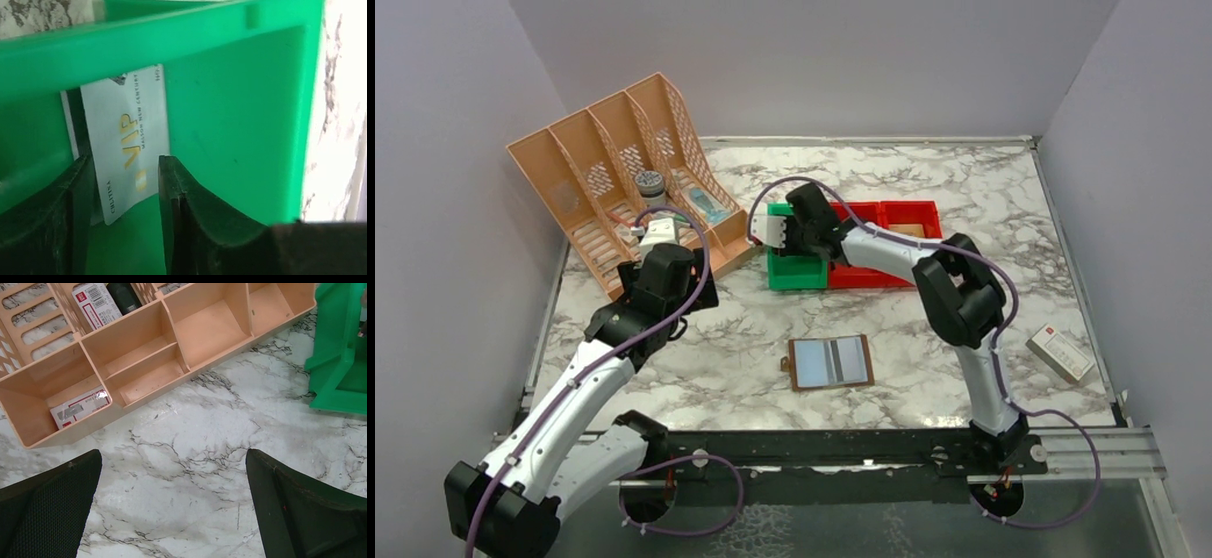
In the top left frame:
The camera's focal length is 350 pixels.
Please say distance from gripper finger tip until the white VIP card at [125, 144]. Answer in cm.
2.6 cm

